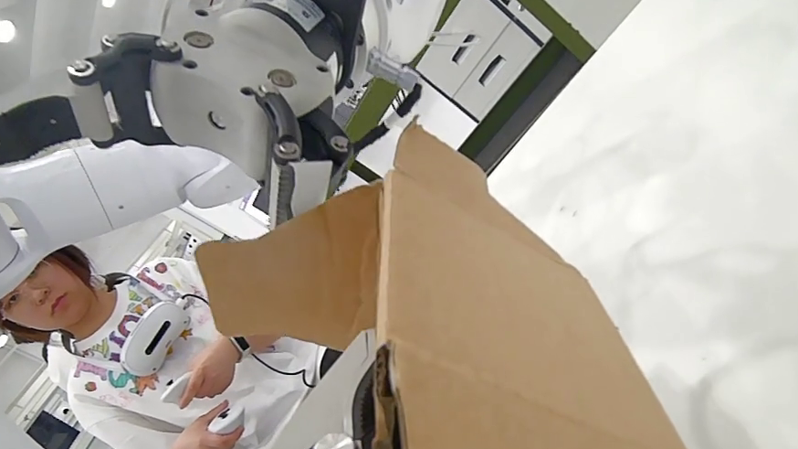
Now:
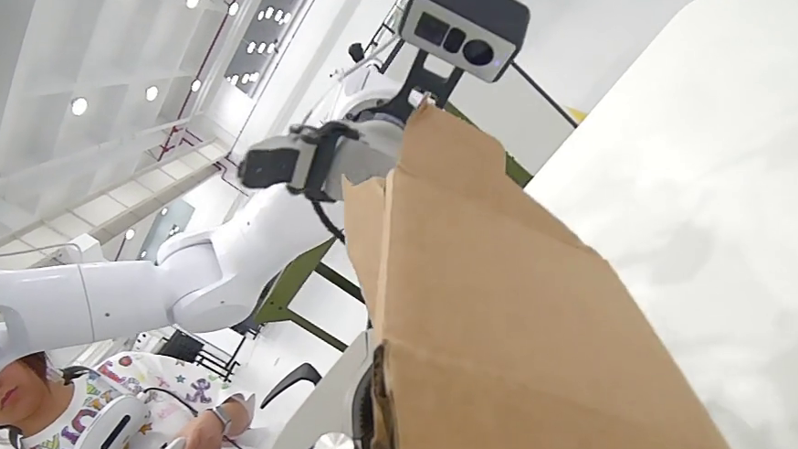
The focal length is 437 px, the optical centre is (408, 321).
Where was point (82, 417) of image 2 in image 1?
[127, 322]
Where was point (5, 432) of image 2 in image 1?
[57, 336]
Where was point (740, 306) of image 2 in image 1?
out of view
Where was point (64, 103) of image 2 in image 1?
out of view
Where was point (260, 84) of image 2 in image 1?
out of view
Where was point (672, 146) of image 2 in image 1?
[774, 8]
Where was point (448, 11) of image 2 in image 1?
out of view
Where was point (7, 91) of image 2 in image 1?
out of view
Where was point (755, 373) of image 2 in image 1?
out of view
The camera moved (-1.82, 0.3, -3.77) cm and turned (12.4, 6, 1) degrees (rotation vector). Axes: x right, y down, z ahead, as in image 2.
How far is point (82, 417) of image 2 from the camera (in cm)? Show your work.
Same point in image 1: (127, 322)
Lens distortion: too large to triangulate
Depth by eye ≈ 76.4 cm
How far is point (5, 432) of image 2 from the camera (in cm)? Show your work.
Same point in image 1: (57, 336)
Lens distortion: too large to triangulate
Depth by eye ≈ 71.0 cm
